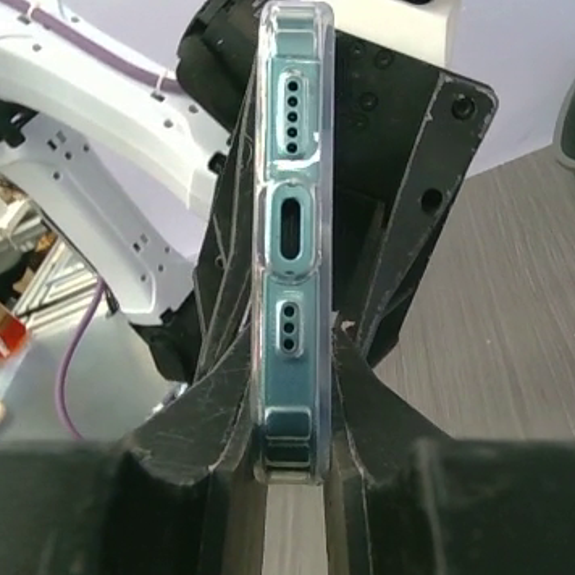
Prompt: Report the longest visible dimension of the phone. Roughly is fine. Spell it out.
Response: eight centimetres

